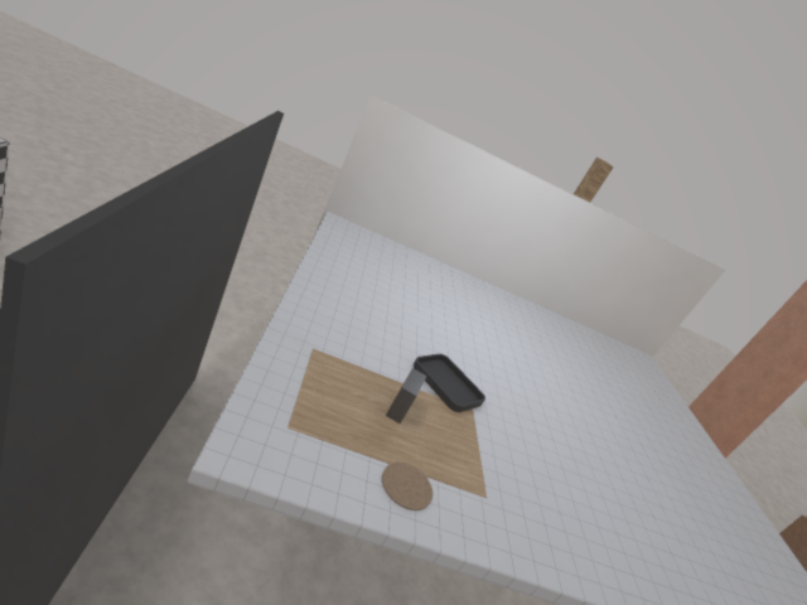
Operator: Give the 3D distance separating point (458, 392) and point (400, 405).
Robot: 0.218 metres
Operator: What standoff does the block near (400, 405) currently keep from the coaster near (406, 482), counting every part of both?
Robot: 0.093 metres
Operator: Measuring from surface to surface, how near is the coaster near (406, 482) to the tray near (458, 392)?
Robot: 0.208 metres
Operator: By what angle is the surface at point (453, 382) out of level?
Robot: 1°
